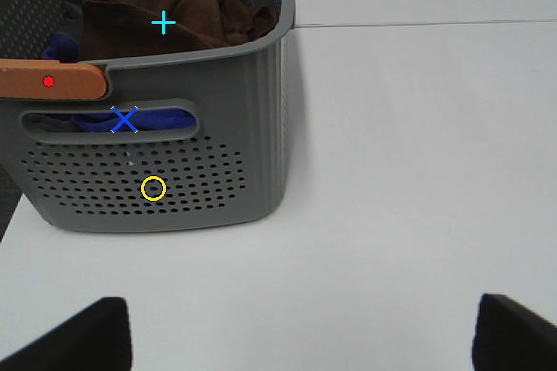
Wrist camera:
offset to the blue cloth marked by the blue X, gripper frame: Left 5 in, then up 0 in, then forward 9 in.
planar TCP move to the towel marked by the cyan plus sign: Left 5 in, then up 3 in.
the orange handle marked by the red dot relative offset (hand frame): Left 6 in, then up 2 in, then forward 8 in.
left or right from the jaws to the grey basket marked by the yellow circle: Left.
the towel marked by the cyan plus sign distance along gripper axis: 15 in.
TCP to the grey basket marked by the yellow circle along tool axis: 11 in.
